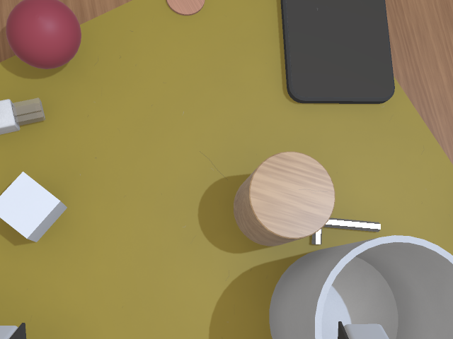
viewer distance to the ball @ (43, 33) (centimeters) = 29.1
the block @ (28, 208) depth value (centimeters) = 28.4
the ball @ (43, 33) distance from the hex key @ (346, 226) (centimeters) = 20.3
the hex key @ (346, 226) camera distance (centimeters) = 32.6
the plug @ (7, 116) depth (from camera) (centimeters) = 30.4
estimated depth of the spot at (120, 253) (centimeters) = 31.0
